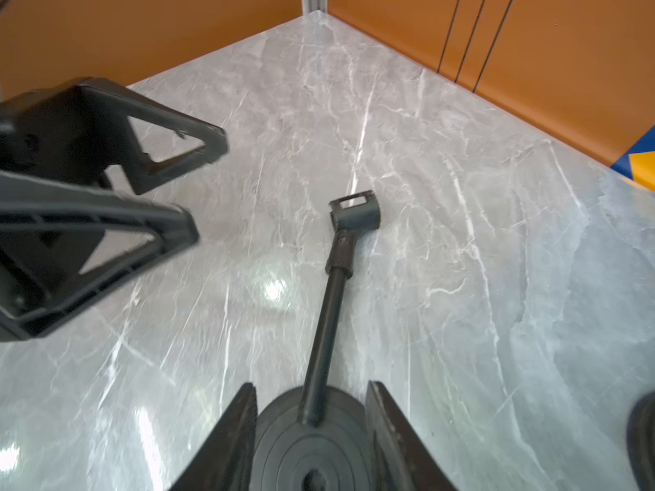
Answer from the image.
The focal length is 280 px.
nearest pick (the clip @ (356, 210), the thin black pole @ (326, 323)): the thin black pole
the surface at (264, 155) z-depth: 366 millimeters
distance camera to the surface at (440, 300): 262 millimeters
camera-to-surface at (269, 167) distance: 354 millimeters
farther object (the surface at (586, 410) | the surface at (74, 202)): the surface at (586, 410)
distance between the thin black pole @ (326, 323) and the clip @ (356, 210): 108 millimeters
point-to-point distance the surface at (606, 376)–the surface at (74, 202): 352 millimeters
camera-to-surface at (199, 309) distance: 261 millimeters
